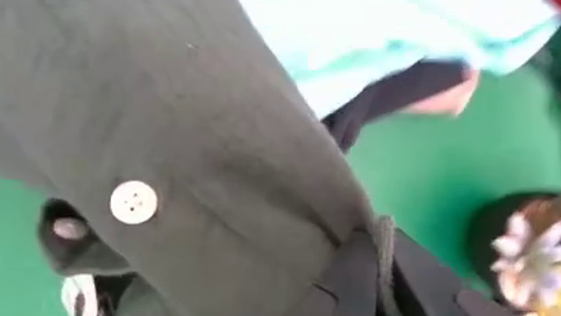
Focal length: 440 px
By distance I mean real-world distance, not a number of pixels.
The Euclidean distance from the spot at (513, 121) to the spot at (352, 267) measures 357 mm.
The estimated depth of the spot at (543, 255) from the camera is 282 mm.
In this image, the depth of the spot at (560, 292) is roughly 293 mm.
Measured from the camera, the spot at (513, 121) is 376 mm away.
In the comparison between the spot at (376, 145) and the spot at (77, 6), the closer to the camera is the spot at (77, 6).
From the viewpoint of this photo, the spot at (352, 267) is 81 mm away.
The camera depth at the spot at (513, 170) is 380 mm.
